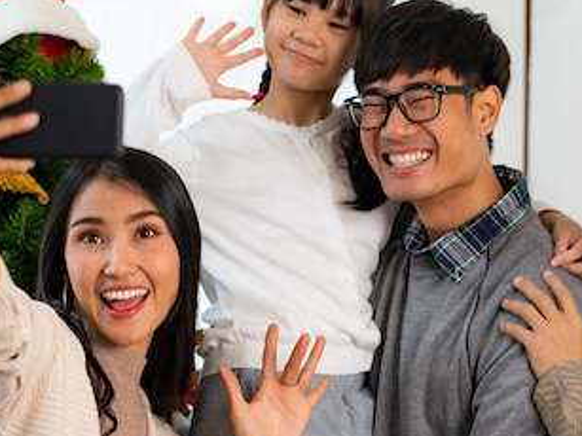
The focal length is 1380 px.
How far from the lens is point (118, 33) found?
14.0 ft

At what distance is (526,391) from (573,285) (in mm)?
192

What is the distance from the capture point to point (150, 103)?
200cm

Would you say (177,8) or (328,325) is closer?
(328,325)

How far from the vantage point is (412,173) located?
1.87 meters

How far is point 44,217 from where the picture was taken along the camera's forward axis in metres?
1.94

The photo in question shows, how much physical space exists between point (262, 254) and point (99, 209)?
35 cm

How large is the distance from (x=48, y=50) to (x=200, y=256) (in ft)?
1.48

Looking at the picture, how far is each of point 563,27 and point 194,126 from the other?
2095 millimetres

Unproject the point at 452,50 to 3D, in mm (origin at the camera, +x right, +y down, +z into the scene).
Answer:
(222, -230, 1899)

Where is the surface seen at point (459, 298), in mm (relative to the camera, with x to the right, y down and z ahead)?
(234, 112, 1901)

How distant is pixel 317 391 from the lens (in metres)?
1.80

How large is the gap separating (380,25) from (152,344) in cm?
54

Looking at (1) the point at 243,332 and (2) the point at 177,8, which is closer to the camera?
(1) the point at 243,332

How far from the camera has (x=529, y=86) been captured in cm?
403

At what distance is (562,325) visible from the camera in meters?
1.82

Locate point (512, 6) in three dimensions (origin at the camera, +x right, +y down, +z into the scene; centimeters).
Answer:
(66, -62, 408)

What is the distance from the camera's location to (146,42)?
14.0 feet

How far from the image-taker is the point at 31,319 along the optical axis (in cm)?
141

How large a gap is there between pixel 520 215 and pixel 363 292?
252mm

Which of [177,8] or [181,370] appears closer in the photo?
[181,370]
